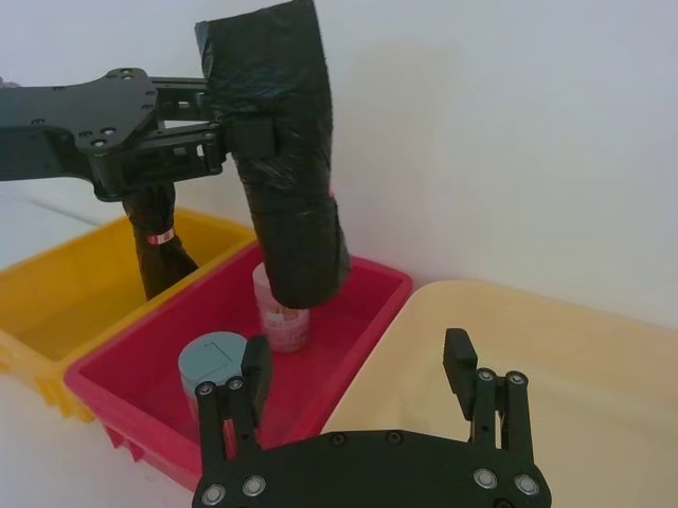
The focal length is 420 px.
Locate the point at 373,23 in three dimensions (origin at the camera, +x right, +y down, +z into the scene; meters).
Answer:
(0.026, -0.181, 0.325)

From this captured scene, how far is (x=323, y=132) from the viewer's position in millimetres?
184

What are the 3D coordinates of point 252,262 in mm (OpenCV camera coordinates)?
(-94, 9, 444)

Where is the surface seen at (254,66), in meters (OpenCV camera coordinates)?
(-0.034, -0.075, 0.166)

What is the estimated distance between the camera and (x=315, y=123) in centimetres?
17.8

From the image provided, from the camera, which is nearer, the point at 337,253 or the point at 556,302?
the point at 337,253

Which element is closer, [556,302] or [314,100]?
[314,100]

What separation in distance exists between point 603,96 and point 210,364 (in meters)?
0.319

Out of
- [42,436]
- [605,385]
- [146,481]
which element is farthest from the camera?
[605,385]

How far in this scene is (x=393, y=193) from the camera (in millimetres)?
385

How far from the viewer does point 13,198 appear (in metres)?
0.706

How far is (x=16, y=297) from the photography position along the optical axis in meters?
0.409

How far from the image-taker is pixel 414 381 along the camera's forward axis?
1.219ft

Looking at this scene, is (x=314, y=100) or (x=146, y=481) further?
(x=146, y=481)

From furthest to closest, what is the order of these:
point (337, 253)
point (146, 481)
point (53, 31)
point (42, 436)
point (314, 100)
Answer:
1. point (53, 31)
2. point (42, 436)
3. point (146, 481)
4. point (337, 253)
5. point (314, 100)

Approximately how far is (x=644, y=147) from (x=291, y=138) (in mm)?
245

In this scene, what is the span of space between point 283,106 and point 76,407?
0.304 meters

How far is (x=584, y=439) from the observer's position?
0.329 meters

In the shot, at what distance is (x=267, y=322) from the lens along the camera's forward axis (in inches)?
15.10

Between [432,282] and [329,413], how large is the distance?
18.6 centimetres

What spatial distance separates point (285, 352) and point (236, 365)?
12.5 centimetres

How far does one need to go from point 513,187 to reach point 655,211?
0.314ft

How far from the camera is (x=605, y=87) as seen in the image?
27.2 centimetres
